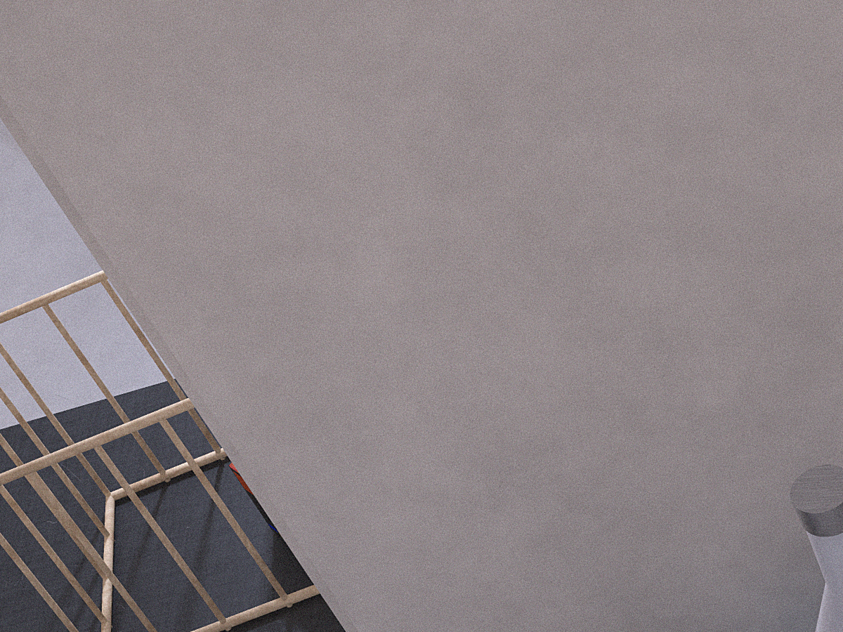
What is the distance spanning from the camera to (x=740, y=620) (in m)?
1.157

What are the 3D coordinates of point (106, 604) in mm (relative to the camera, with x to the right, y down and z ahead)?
(-239, 219, 1604)

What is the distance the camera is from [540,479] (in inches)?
42.90

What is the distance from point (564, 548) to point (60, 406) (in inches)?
76.70

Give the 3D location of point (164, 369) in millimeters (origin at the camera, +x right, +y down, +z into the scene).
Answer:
(-197, 41, 1628)

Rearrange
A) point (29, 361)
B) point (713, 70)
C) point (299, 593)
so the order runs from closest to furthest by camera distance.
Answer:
point (713, 70) → point (299, 593) → point (29, 361)

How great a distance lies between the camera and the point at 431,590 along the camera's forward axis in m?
1.144

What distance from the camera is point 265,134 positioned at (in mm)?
952

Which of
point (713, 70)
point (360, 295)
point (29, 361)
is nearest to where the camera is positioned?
point (713, 70)

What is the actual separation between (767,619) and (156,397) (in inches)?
29.96

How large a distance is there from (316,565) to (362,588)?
3.0 cm

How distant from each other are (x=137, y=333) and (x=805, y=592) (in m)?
0.640

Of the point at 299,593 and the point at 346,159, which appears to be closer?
the point at 346,159

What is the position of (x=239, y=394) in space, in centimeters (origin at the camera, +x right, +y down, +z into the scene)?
(-9.0, 3.9, 105.3)

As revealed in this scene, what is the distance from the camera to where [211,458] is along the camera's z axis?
5.530 feet

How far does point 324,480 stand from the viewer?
1091 millimetres

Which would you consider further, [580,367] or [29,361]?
[29,361]

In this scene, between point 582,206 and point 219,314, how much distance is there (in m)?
0.183

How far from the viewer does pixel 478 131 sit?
0.950 metres

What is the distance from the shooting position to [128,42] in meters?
0.921

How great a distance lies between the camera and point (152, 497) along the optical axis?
169.1 centimetres

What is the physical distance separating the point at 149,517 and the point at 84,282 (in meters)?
0.204
